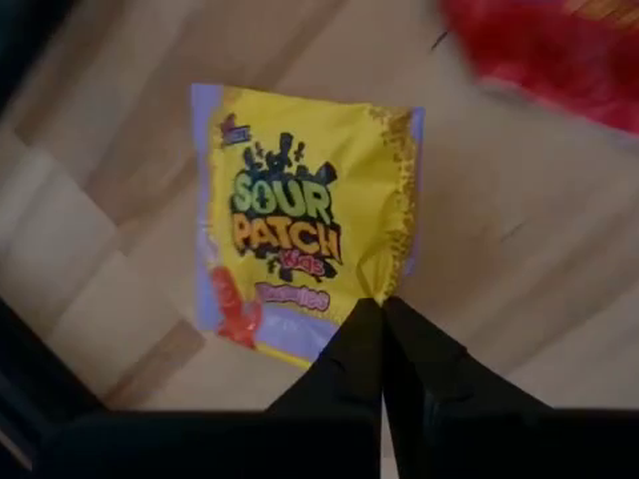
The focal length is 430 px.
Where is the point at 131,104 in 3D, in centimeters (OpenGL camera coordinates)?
(-6.1, 4.4, -14.1)

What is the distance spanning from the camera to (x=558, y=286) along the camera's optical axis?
12.0cm

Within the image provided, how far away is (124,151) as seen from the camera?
14.4cm

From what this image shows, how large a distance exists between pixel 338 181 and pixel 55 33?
109mm

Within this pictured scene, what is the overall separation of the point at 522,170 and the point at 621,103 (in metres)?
0.028

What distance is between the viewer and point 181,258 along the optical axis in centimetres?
14.6

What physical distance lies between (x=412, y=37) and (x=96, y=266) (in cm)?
12.9

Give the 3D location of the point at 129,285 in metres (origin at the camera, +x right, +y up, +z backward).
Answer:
(-0.067, -0.016, -0.153)

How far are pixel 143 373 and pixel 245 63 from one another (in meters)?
0.114

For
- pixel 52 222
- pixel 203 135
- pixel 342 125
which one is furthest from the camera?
pixel 52 222

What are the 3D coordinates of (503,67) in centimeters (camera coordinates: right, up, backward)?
(4.7, 4.4, -10.9)

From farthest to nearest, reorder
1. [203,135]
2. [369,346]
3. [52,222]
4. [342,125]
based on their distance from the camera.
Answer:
[52,222] > [203,135] > [342,125] > [369,346]

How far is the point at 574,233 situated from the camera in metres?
0.116

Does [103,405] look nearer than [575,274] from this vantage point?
No

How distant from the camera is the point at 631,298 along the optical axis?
0.116m

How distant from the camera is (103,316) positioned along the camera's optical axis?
0.159 metres

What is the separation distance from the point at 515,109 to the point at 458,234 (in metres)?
0.037

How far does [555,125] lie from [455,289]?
0.052 meters

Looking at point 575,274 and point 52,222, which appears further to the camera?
point 52,222

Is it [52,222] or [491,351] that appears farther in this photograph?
[52,222]

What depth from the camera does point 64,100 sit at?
146 mm

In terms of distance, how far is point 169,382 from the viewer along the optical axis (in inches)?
6.20

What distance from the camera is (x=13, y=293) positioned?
0.546 feet
